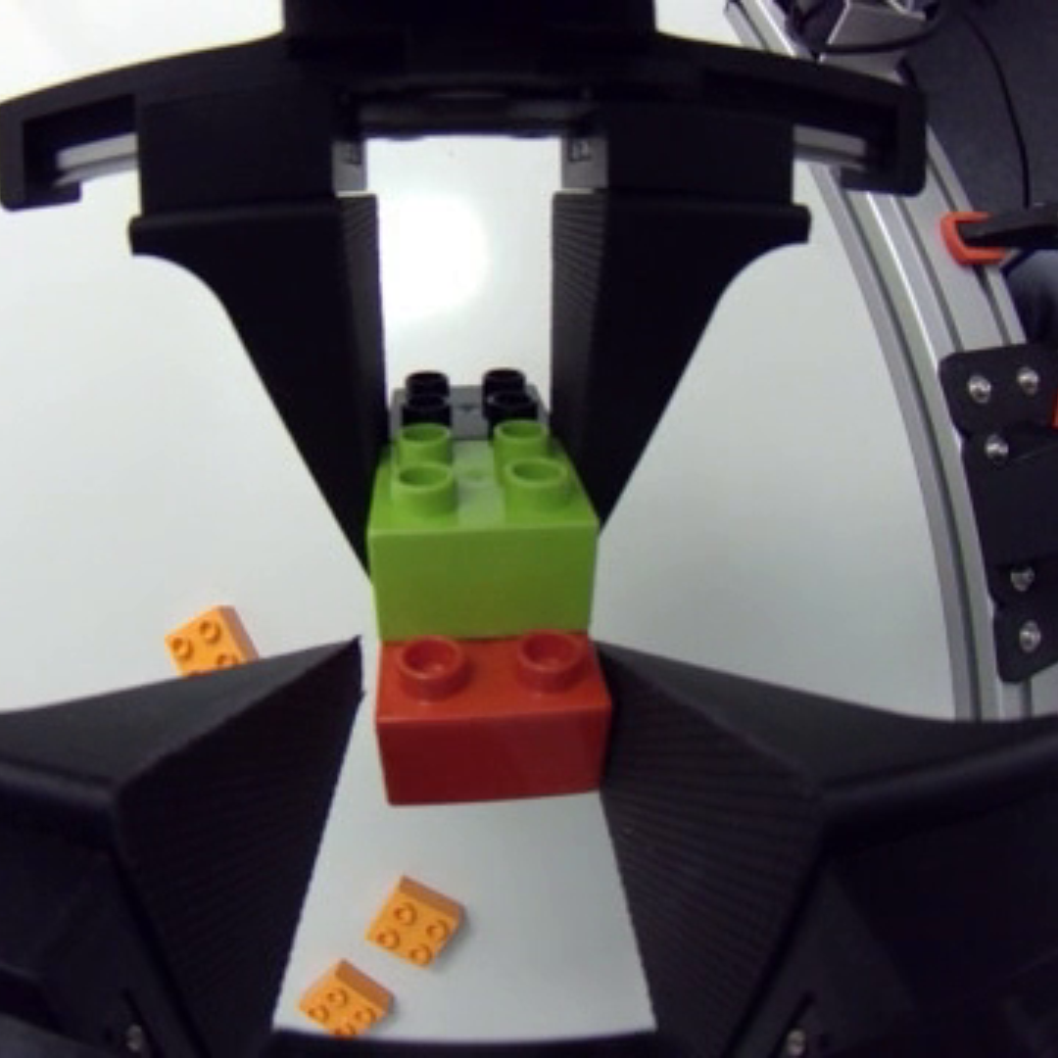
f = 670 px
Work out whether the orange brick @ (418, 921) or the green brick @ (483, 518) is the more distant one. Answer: The orange brick
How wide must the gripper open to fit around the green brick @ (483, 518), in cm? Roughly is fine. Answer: 3 centimeters
